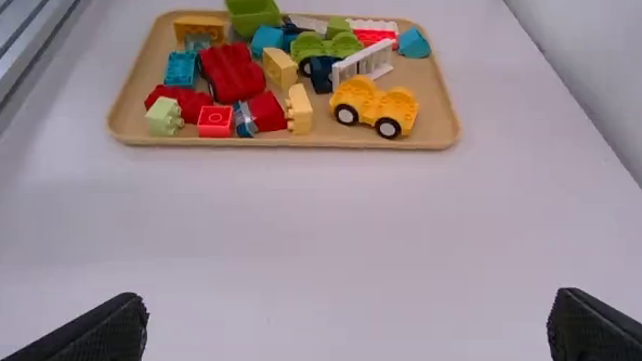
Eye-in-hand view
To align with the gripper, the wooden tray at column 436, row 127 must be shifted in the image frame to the left.
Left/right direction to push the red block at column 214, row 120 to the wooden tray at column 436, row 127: right.
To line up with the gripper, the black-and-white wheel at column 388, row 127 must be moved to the left in this image.
